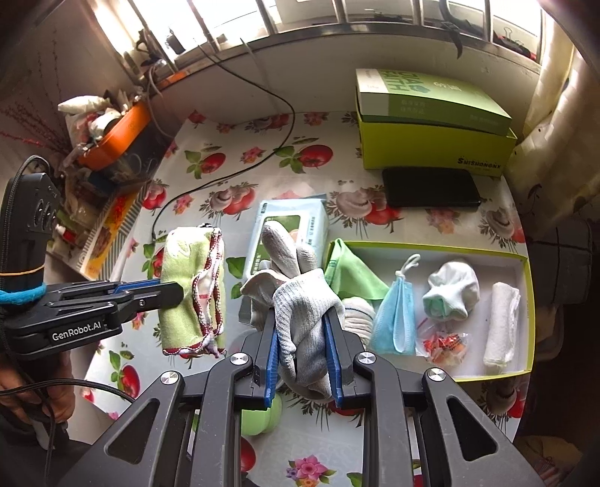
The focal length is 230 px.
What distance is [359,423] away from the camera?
0.685ft

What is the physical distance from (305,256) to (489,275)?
0.277 m

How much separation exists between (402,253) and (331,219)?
0.390ft

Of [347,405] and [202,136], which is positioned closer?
[347,405]

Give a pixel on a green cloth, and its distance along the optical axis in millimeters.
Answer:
(356, 277), 253 millimeters

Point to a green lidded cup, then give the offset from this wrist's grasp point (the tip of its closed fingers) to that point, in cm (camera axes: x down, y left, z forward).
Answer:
(262, 416), offset (12.6, 3.8, 5.9)

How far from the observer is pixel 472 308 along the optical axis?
0.223 m

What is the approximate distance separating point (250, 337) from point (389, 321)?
0.597 feet

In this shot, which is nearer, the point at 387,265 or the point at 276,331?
the point at 276,331

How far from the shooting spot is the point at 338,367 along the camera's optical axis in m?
0.075

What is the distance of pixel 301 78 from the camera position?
0.384 metres

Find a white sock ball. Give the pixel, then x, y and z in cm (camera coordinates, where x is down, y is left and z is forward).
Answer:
(452, 290), at (3.8, -16.2, 20.4)

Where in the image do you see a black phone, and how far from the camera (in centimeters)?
(431, 191), 30.5 centimeters

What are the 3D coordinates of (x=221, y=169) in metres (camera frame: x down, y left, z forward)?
(-0.189, 0.173, 0.467)

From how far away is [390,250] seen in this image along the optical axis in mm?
266

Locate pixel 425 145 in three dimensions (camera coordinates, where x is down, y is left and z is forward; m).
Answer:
(-0.169, -0.193, 0.288)

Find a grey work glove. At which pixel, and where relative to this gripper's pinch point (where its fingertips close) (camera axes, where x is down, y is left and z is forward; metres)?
(300, 299), offset (-0.015, 0.001, -0.023)

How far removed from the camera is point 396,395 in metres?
0.058

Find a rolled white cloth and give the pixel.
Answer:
[501,326]

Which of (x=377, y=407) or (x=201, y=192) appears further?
(x=201, y=192)

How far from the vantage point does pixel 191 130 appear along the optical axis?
1.618ft

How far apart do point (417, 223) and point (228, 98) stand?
51.1cm

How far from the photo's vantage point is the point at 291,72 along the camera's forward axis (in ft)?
1.228
